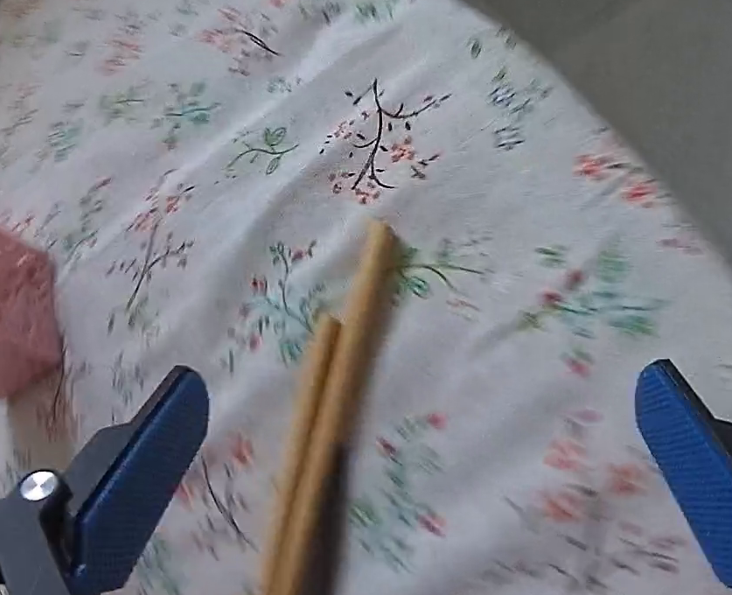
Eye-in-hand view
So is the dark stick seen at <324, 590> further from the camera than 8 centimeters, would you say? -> Yes
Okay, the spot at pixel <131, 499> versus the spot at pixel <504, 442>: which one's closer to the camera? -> spot at pixel <131, 499>
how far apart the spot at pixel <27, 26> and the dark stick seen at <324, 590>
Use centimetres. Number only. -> 48.2
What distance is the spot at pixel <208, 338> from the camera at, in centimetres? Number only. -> 20.9
